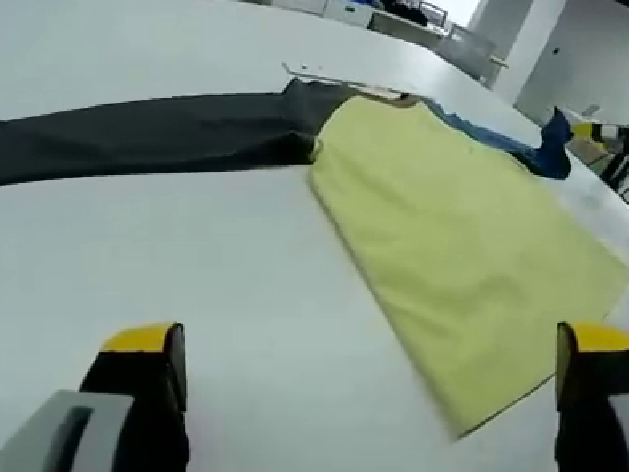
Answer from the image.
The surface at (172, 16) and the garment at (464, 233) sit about twenty-six inches from each other.
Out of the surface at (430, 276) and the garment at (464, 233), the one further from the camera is the garment at (464, 233).
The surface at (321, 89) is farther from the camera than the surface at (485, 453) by ten inches.
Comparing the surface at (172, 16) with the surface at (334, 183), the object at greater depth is the surface at (172, 16).
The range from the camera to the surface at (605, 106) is one hundred fifteen inches.
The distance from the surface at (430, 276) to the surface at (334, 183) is four inches.
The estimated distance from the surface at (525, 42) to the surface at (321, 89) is one hundred sixty-two inches.
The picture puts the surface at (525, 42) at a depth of one hundred seventeen inches.
